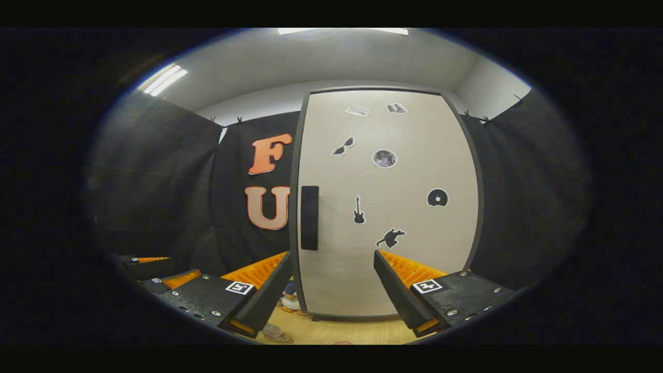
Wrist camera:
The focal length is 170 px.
Find the depth of the spot at pixel column 235, row 283. Roughly is fine. That's 7 centimeters.
quick check: the spot at pixel column 424, row 269 or the spot at pixel column 213, row 223 closer to cam? That's the spot at pixel column 424, row 269.
Depth of the spot at pixel column 259, row 304 from the viewer? Roughly is fine. About 6 centimeters from the camera.
In the actual world, the spot at pixel column 259, row 304 is how far from the spot at pixel column 408, row 272? Roughly is fine. ~10 centimeters
How far away from the viewer does the spot at pixel column 408, row 272 sit? Roughly is fine. Depth: 9 centimeters.
In this image, which is closer: the spot at pixel column 405, row 297 or the spot at pixel column 261, row 248? Pretty sure it's the spot at pixel column 405, row 297.
